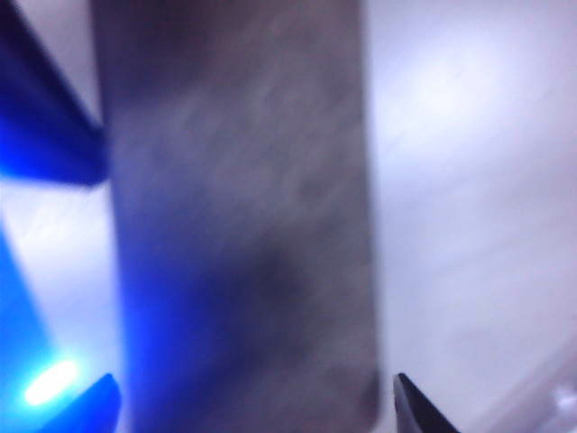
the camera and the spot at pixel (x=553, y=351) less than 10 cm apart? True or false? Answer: false
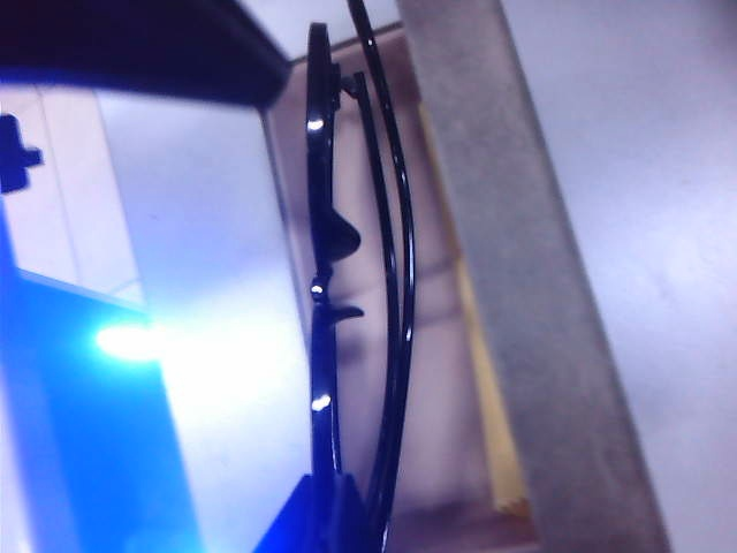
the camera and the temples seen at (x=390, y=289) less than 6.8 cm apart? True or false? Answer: false
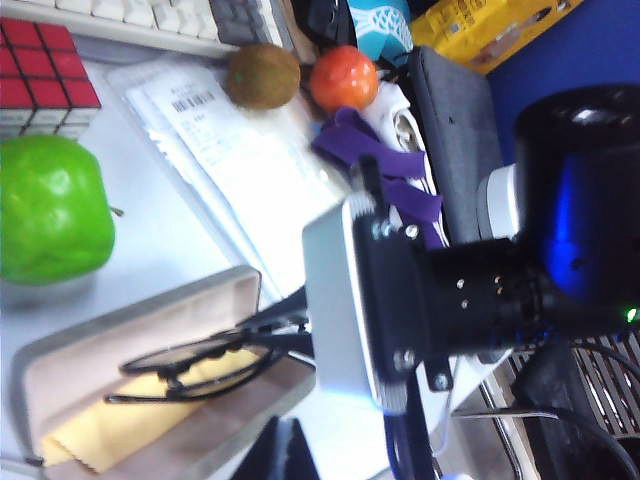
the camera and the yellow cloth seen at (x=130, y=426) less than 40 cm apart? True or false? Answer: true
